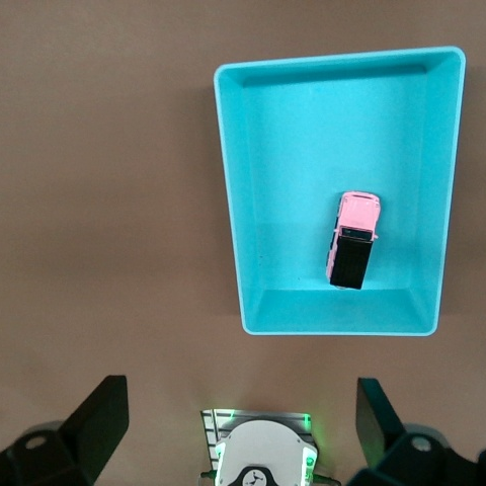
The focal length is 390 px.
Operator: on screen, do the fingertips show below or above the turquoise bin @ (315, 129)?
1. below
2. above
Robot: 1.
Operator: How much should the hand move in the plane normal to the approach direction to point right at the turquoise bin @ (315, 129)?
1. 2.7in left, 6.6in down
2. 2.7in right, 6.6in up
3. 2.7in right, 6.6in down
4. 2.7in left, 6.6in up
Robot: 2.
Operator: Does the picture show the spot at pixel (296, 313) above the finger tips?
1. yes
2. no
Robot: 1.
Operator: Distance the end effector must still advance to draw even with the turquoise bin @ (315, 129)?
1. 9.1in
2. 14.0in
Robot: 2.
